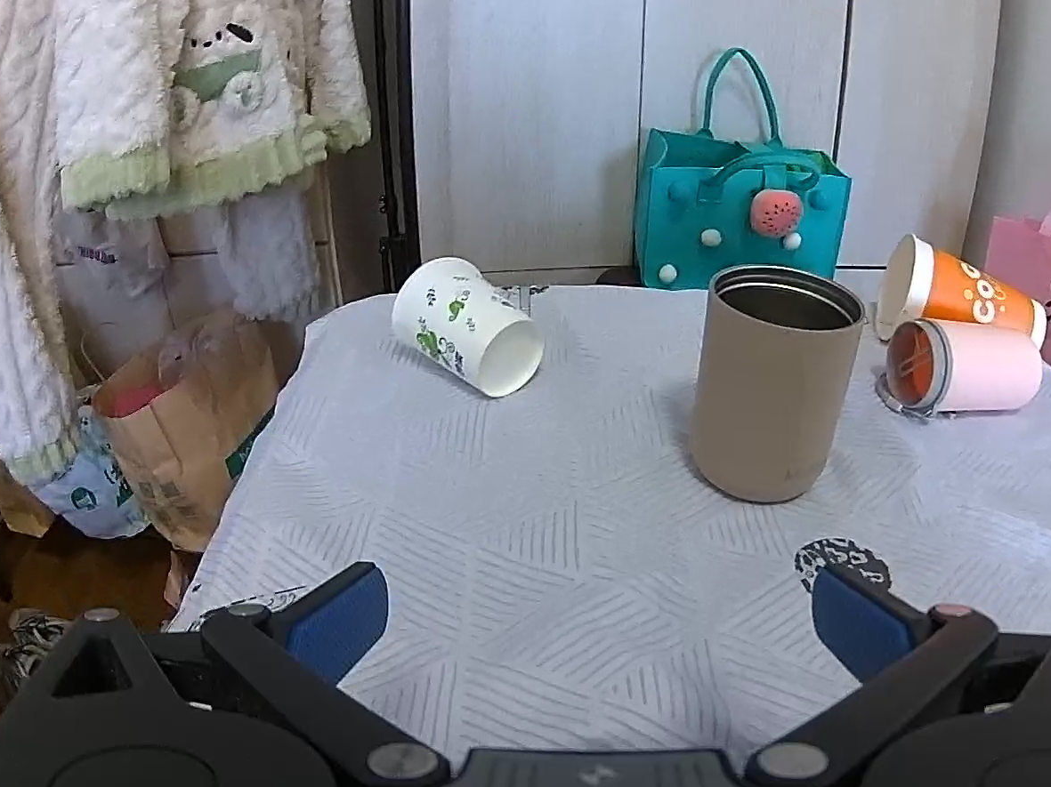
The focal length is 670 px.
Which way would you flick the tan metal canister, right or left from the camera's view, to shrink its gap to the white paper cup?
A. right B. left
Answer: B.
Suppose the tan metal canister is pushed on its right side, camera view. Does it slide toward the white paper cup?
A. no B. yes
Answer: B.
